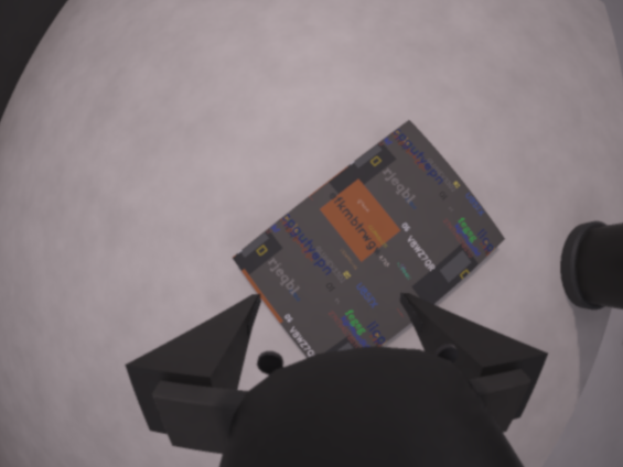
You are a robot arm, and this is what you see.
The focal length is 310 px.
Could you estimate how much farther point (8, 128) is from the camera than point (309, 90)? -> approximately 6.6 centimetres
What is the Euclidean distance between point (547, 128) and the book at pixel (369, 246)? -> approximately 23.9 centimetres
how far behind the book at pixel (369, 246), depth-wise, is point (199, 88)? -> approximately 5.2 centimetres
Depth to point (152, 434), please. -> approximately 26.4 centimetres
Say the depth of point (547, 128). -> approximately 24.8 centimetres
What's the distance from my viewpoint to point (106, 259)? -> approximately 28.7 centimetres
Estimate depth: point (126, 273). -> approximately 28.3 centimetres
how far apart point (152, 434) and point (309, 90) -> approximately 40.7 centimetres
